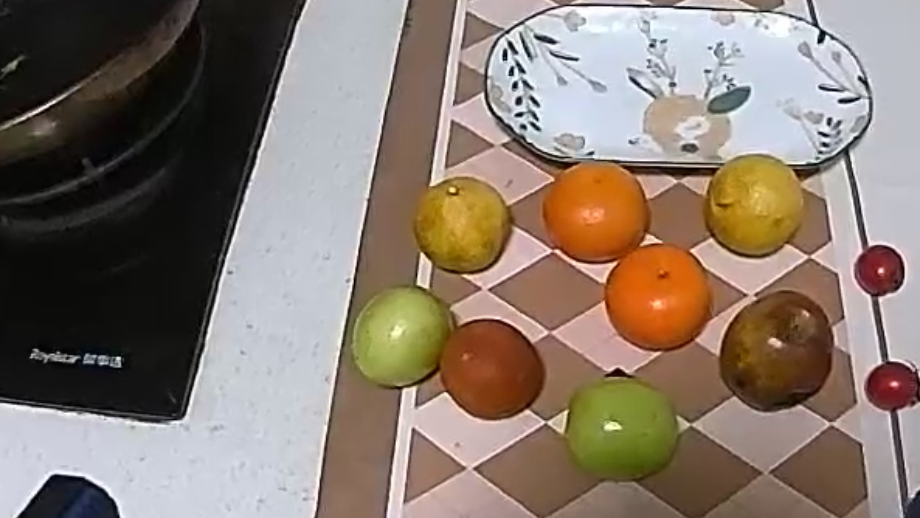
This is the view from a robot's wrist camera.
Would a sleeve tailored to the green apple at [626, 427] be too loose on the oval plate at [635, 84]?
Answer: no
Which word should not go in the gap of 'in real life, the green apple is ___ than the oval plate at [635, 84]', bigger or smaller?
Answer: bigger
If you traced a finger across the picture starting from its left side, would it hit the brownish mottled fruit at [773, 357] after the green apple?
Answer: yes
A lid slides in horizontally and hides the green apple only after hiding the brownish mottled fruit at [773, 357]. From which side of the image does it enter: right or left?
Answer: right
